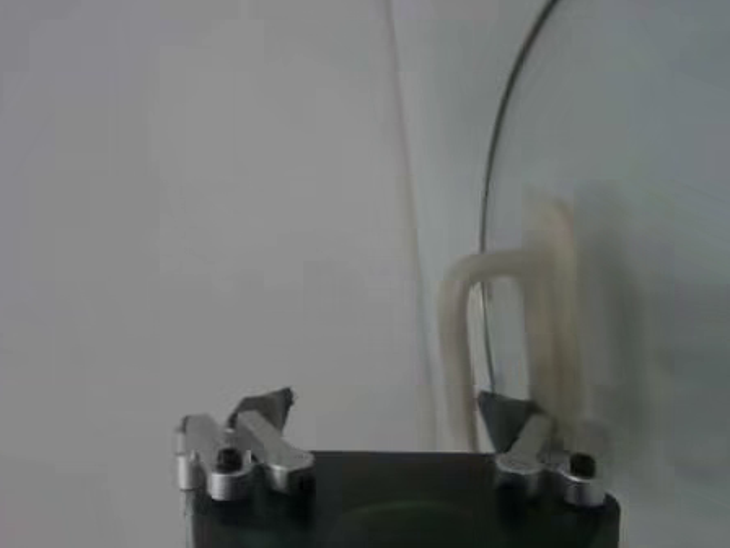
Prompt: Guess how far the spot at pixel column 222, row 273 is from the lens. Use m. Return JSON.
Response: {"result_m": 0.513}

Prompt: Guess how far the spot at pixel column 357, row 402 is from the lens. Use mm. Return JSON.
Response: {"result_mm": 519}

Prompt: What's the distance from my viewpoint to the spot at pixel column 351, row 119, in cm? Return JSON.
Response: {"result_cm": 51.9}

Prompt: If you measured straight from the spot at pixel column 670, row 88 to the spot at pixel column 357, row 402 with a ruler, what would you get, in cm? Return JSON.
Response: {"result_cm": 41.4}

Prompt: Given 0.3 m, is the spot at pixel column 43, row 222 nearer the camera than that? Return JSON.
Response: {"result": false}

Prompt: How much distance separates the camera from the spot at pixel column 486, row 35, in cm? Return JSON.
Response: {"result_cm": 28.7}

